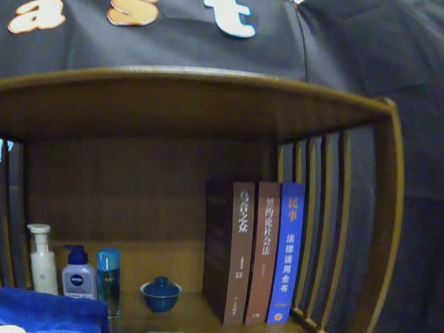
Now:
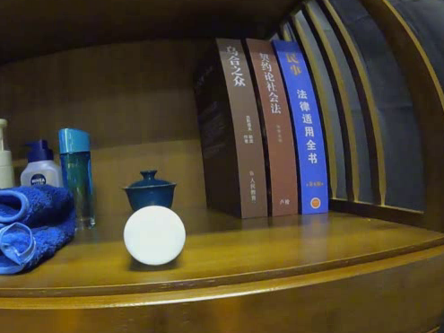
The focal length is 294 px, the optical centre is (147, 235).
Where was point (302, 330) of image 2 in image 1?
out of view
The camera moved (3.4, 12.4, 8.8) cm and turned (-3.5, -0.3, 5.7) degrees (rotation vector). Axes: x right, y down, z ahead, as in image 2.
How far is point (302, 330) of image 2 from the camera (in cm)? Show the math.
Match in image 1: out of view, so can't triangulate
Estimated depth ≈ 13.7 cm
